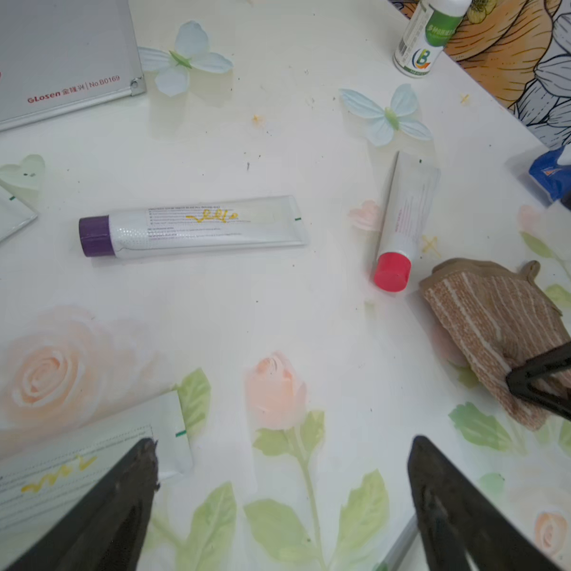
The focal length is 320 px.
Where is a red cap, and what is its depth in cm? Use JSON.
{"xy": [392, 272], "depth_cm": 26.0}
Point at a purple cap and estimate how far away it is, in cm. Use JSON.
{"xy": [96, 236], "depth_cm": 22.6}
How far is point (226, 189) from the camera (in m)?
0.282
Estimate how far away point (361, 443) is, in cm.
22.8
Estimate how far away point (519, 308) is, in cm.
26.1
